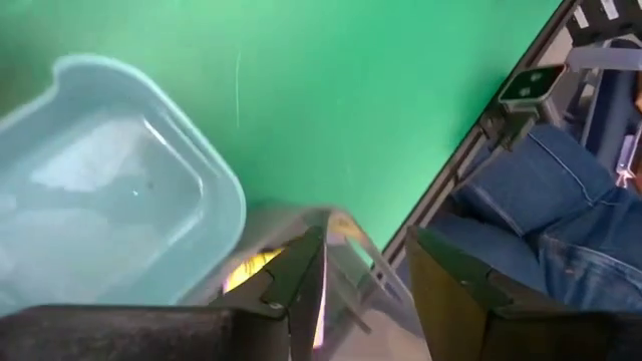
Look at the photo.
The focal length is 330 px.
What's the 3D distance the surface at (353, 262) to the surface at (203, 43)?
18.7 cm
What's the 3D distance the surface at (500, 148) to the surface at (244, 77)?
21.5 cm
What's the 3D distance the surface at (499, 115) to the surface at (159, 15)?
28.0 cm
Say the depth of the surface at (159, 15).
18.8 cm
